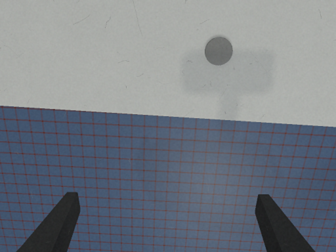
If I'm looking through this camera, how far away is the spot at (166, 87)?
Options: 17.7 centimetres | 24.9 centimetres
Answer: 24.9 centimetres
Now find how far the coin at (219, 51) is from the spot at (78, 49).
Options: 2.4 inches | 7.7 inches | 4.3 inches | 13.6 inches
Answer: 4.3 inches
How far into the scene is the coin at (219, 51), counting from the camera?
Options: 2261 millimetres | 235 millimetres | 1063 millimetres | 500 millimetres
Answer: 235 millimetres
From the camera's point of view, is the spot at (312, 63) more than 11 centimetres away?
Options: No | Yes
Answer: Yes
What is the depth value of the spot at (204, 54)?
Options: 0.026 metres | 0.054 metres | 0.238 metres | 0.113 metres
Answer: 0.238 metres
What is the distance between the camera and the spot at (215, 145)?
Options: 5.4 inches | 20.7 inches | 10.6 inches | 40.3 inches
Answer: 10.6 inches
